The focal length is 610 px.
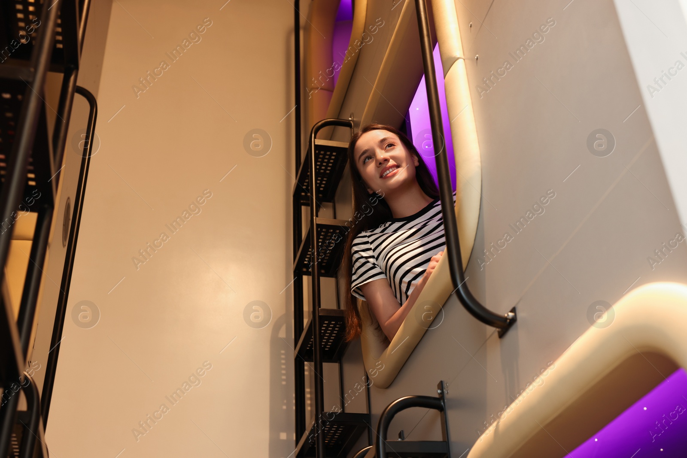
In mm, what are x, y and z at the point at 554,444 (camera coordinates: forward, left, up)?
(1083, -377, -386)

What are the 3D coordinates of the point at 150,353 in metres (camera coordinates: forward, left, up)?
(2.70, 0.86, -0.55)

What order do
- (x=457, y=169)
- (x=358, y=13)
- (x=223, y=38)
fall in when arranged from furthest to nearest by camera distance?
(x=223, y=38) → (x=358, y=13) → (x=457, y=169)

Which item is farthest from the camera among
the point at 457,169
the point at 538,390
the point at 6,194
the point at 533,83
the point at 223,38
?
the point at 223,38

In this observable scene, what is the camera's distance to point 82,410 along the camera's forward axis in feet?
8.21

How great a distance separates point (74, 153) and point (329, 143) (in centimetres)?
106

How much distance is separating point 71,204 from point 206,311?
80cm

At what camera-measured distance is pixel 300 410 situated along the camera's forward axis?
260cm

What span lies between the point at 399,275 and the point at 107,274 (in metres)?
1.58

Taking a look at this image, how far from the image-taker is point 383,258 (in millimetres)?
2070

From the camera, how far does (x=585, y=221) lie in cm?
104

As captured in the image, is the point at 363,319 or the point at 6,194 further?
the point at 363,319

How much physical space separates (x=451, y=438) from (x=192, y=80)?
2.63 meters

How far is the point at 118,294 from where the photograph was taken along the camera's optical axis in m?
2.81

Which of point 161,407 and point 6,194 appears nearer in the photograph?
point 6,194

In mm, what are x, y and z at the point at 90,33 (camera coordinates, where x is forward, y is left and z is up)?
(2691, 1124, 869)

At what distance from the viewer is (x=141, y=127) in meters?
3.25

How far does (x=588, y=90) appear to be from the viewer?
41.9 inches

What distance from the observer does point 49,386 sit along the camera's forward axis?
182cm

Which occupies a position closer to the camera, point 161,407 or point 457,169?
point 457,169

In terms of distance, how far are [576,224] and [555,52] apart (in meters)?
0.36

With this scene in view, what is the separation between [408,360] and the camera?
1922mm

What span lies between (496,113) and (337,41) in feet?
7.60
